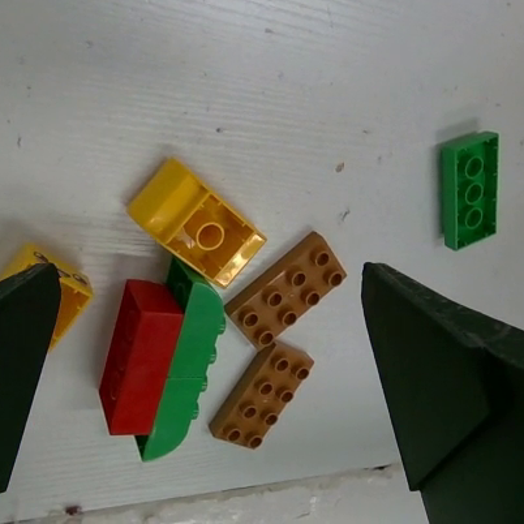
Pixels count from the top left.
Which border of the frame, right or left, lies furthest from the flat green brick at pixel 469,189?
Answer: Left.
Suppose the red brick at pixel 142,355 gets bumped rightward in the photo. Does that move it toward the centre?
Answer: Yes.
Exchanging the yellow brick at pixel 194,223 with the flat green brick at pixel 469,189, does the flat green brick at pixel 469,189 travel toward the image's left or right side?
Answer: Left.
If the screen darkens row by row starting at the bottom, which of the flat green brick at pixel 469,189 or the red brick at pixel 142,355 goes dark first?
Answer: The red brick.
